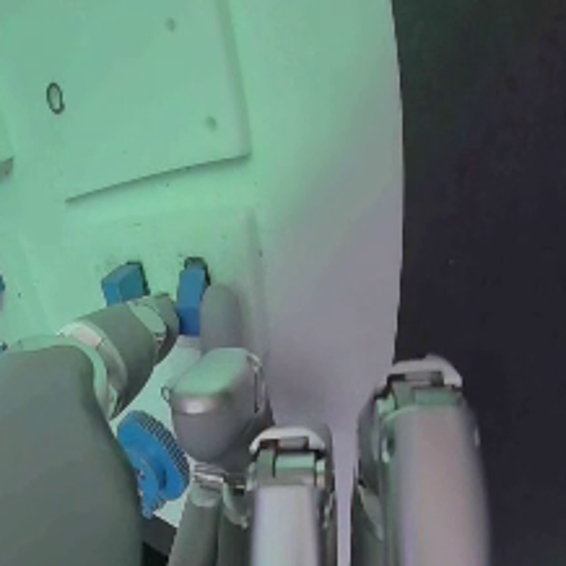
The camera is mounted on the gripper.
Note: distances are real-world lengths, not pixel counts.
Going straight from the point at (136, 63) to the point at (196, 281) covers 7.1 centimeters.
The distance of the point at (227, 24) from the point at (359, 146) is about 5.1 centimeters.
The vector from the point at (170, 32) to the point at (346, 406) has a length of 13.1 centimeters.
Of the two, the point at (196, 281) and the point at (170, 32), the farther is the point at (196, 281).
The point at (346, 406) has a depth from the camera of 14.9 centimeters.
